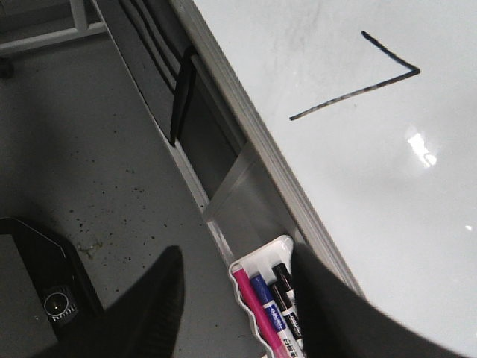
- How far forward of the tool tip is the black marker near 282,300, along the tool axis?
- 0.24 meters along the approach axis.
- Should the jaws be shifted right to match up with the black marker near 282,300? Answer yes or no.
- yes
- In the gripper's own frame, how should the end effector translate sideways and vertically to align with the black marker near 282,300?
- Go 0.05 meters to the right and 0.21 meters down.
